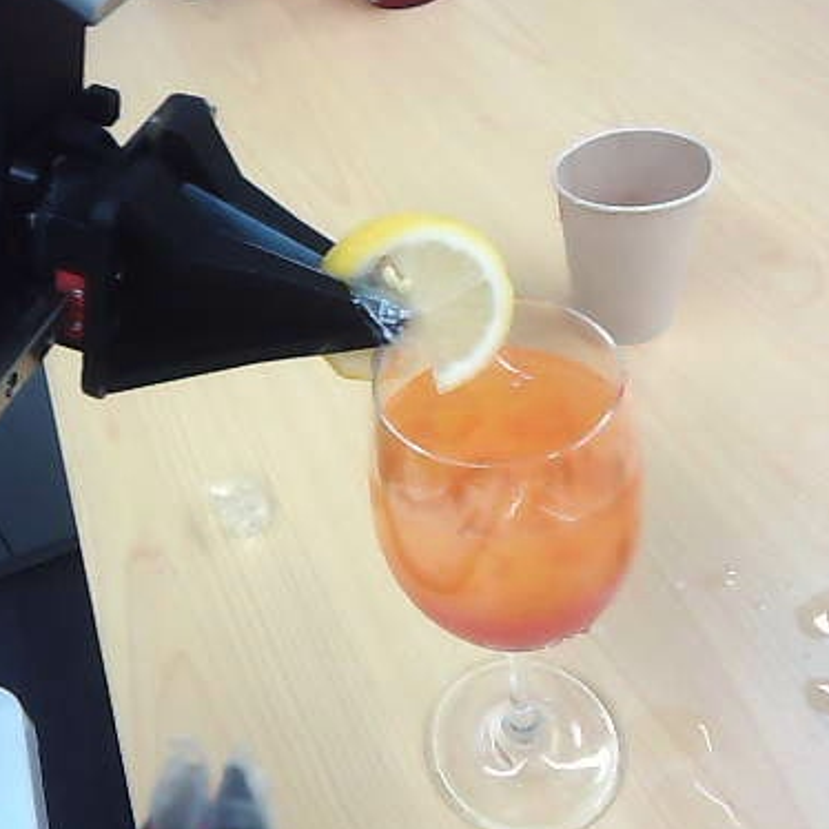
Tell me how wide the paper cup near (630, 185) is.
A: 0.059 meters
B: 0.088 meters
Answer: A
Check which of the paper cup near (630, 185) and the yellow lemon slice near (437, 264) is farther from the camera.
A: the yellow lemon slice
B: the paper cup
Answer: B
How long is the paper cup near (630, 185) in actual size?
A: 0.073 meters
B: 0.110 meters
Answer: B
